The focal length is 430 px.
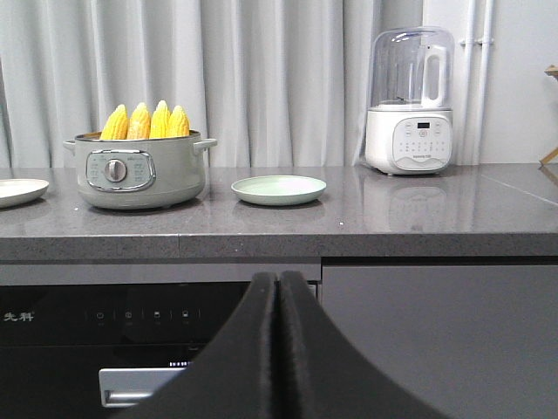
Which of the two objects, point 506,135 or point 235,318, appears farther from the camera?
point 506,135

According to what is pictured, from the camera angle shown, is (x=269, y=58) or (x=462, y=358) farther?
(x=269, y=58)

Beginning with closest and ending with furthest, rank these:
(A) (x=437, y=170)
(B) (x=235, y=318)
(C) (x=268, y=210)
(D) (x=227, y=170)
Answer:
(B) (x=235, y=318) → (C) (x=268, y=210) → (A) (x=437, y=170) → (D) (x=227, y=170)

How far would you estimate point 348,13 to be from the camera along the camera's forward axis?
3.989ft

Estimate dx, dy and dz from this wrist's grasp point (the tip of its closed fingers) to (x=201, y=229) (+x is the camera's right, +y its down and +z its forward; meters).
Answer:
(-0.126, 0.024, 0.586)

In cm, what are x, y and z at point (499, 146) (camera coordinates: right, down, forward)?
(64.4, -14.6, 128.6)

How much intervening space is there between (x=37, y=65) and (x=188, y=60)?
1.453 ft

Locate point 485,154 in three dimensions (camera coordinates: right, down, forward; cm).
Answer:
(60.6, -12.1, 129.1)

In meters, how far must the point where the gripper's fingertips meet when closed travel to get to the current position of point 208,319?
0.644

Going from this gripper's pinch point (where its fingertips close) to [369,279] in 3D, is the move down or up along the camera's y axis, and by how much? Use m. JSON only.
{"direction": "down", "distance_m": 0.106}

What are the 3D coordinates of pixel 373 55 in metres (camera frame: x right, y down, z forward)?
(0.257, -0.384, 1.192)

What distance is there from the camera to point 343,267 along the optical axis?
2.291 feet

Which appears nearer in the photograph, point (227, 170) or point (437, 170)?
point (437, 170)

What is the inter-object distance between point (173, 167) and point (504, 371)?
674mm

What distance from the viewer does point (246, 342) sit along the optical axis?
0.081 meters

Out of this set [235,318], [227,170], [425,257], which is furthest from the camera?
[227,170]

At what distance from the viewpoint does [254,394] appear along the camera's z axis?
0.064 meters

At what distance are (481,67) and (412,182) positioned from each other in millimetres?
448

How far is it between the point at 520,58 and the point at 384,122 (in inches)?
18.81

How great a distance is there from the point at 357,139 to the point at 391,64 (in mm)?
229

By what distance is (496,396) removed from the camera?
75.6 centimetres

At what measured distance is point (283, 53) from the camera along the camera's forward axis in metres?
1.206

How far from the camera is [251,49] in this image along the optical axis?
4.033 feet

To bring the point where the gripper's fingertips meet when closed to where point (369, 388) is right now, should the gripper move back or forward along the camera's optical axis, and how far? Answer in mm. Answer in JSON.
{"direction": "back", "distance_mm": 53}

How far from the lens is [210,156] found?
1300mm

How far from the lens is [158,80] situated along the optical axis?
124.3cm

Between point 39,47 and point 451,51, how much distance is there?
3.694ft
